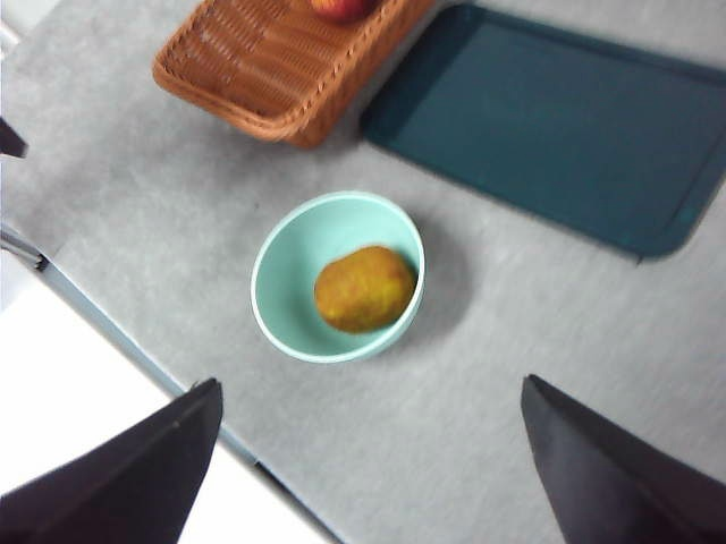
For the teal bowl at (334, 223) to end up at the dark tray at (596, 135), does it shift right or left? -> right
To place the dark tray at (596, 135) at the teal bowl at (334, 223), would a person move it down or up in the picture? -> down
